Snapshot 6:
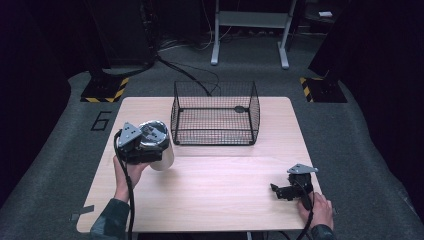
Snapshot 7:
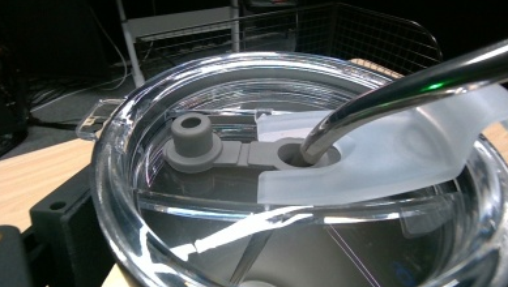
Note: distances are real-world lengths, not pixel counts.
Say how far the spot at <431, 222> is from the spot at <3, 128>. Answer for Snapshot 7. 184 cm.
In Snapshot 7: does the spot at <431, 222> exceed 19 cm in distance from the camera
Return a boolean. False
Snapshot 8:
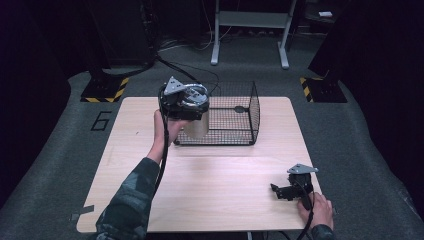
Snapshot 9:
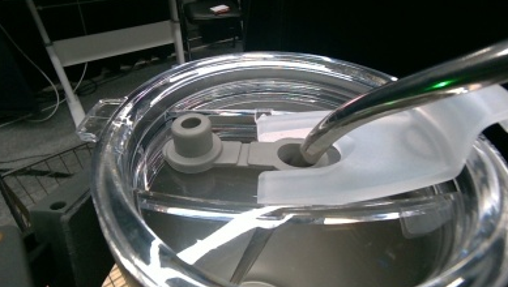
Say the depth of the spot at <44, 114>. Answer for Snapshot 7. 163 cm.
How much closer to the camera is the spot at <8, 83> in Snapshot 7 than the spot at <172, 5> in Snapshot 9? 27 cm.
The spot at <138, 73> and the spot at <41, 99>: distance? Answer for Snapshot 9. 64 cm.
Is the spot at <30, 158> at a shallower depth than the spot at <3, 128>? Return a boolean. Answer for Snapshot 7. True
